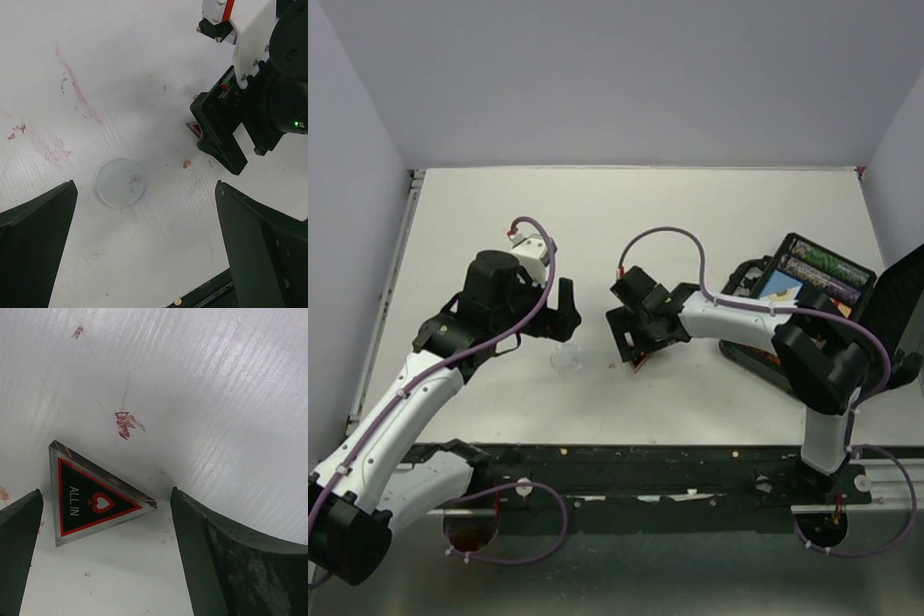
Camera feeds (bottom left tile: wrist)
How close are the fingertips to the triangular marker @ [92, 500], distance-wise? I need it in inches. approx 0.3 inches
